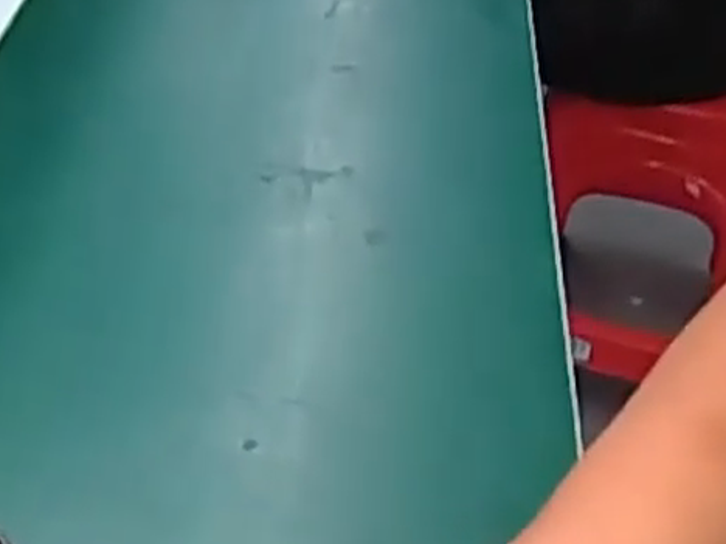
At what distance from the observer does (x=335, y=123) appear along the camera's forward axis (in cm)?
58.5

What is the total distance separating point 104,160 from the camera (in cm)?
54.4

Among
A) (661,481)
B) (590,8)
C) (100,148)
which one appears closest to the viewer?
(661,481)

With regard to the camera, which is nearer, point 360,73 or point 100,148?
point 100,148

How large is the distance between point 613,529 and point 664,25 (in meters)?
0.909

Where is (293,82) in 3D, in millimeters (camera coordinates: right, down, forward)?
(-38, -101, 605)

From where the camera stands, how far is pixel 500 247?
503 mm

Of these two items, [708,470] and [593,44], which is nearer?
[708,470]

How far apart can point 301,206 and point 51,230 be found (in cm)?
11.6

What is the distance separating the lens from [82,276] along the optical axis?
481 mm

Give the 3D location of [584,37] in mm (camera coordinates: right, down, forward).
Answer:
(208, -225, 1119)

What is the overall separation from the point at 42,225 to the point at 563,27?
739mm

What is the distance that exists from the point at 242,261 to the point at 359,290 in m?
0.053

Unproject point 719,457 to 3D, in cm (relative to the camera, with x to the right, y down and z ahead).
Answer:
(8.7, 4.6, 29.4)

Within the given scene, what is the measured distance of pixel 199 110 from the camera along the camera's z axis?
58.2cm

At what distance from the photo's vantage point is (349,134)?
1.866 ft

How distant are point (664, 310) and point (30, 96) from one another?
1.241 metres

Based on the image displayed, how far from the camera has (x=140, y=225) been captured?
507mm

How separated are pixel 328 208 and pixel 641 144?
2.650 feet

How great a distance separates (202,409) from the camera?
42.3 centimetres

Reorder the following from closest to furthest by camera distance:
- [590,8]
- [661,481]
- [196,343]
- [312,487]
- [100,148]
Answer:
[661,481], [312,487], [196,343], [100,148], [590,8]

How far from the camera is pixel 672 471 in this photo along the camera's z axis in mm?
291

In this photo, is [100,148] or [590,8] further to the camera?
[590,8]
